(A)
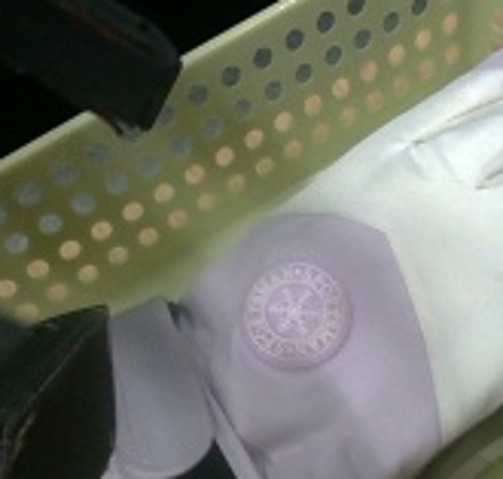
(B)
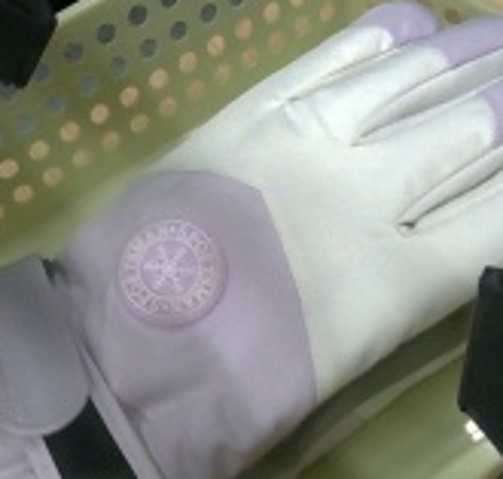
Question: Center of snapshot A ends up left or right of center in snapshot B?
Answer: left

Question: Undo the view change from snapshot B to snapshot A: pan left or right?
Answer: right

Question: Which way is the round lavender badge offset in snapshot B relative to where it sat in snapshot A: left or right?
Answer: left

